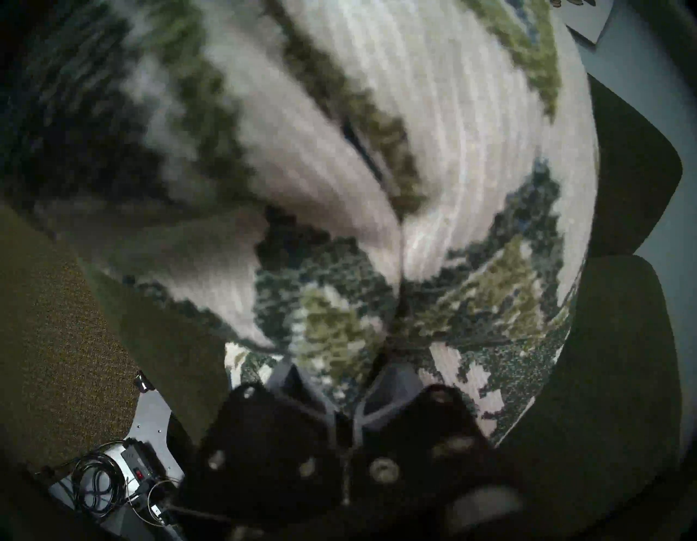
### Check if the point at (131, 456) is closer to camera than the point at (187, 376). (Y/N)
N

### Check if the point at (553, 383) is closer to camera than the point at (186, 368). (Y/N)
Y

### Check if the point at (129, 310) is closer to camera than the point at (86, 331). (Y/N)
Y

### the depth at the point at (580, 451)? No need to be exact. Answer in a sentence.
I'd estimate 18 centimeters.

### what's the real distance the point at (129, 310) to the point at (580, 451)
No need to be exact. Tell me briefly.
About 55 centimeters, straight-line.

